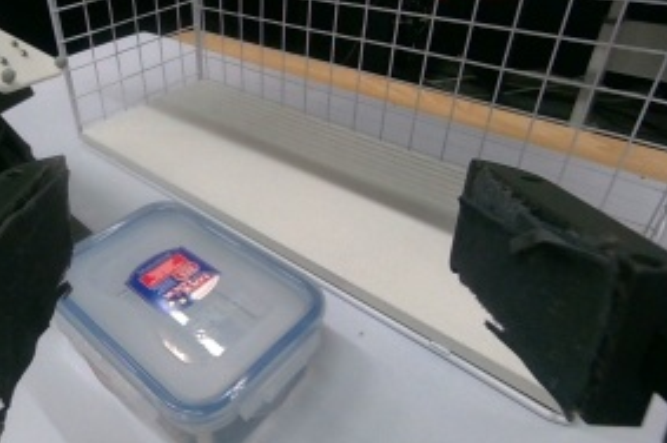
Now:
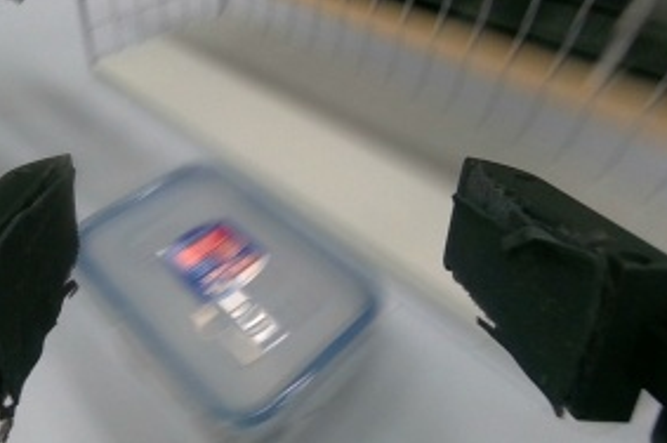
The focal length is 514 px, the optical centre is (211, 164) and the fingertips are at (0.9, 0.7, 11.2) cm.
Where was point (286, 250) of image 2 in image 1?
[237, 268]
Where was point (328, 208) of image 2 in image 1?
[284, 239]
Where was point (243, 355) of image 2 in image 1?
[199, 355]
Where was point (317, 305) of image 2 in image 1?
[265, 310]
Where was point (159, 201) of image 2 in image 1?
[124, 236]
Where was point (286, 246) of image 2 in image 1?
[237, 265]
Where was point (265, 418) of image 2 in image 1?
[219, 406]
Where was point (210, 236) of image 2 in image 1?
[169, 262]
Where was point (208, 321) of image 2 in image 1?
[167, 330]
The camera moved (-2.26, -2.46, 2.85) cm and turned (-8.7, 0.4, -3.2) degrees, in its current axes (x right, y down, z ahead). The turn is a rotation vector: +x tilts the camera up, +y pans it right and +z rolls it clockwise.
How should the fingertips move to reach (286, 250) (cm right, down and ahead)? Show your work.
In image 1: (237, 268)
Lens distortion: small
With the camera's turn undone = (237, 268) rotated by (8.7, -0.4, 3.2) degrees = (229, 190)
Shift in y = 190 - 250 = -60 px
Pixels from centre = 190 - 164 = 26 px
Depth = (focal length * move down - pixels from centre * move ahead) / shift = (514 * (-2.46) - 26 * 2.85) / (-60) = (-1264.44 - 74.1) / (-60) = -1338.54 / (-60) = 22.3 cm
Right of the camera = (x - centre x) * depth / focal length = (286 - 211) * 22.3 / 514 = 3.3 cm
Down from the camera = (y - centre y) * depth / focal length = (250 - 164) * 22.3 / 514 = 3.7 cm
From the fingertips = (right, down, depth) - fingertips = (3.3, 3.7, 22.3) - (0.9, 0.7, 11.2) = (2.4, 3.0, 11.1) cm
Between the fingers? no
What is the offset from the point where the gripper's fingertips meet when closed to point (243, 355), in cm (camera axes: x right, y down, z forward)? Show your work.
In image 1: (199, 355)
Lens distortion: small
With the camera's turn undone = (199, 355) rotated by (8.7, -0.4, 3.2) degrees = (188, 269)
Shift in y = 269 - 355 = -86 px
Pixels from centre = 269 - 164 = 105 px
Depth = (focal length * move down - pixels from centre * move ahead) / shift = (514 * (-2.46) - 105 * 2.85) / (-86) = (-1264.44 - 299.25) / (-86) = -1563.69 / (-86) = 18.2 cm
Right of the camera = (x - centre x) * depth / focal length = (243 - 211) * 18.2 / 514 = 1.1 cm
Down from the camera = (y - centre y) * depth / focal length = (355 - 164) * 18.2 / 514 = 6.8 cm
From the fingertips = (right, down, depth) - fingertips = (1.1, 6.8, 18.2) - (0.9, 0.7, 11.2) = (0.2, 6.1, 7.0) cm
Between the fingers? no
